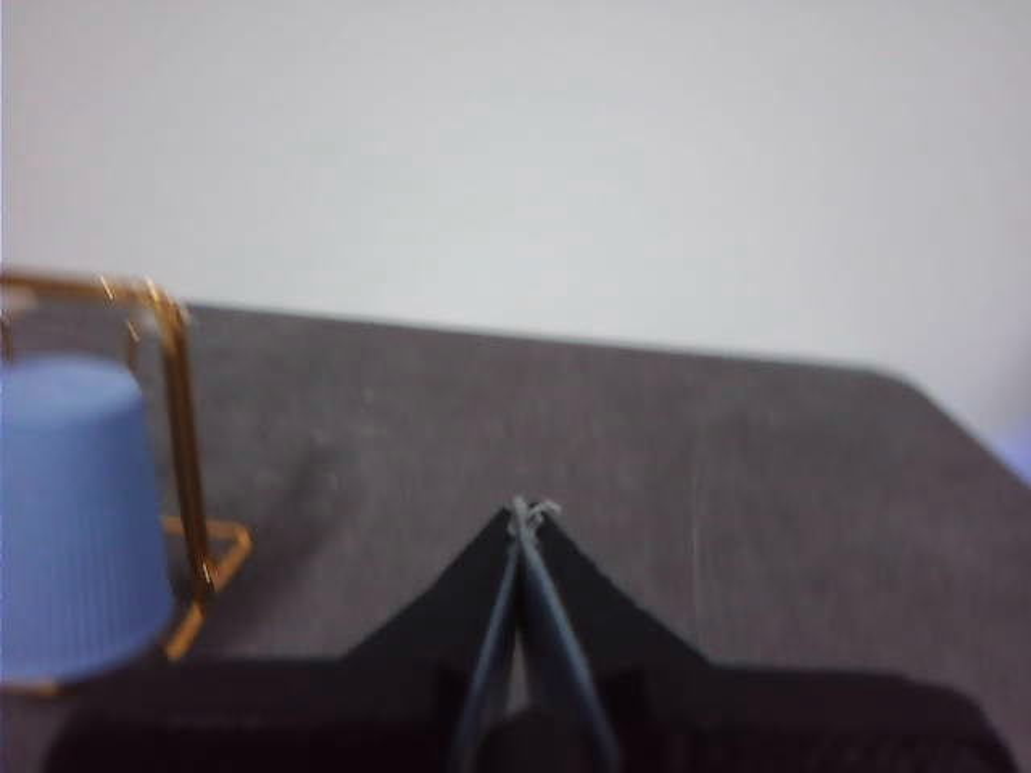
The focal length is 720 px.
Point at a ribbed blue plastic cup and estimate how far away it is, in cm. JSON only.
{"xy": [84, 564], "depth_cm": 27.1}
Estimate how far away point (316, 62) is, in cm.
68.5
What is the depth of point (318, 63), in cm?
68.6
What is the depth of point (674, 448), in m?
0.586
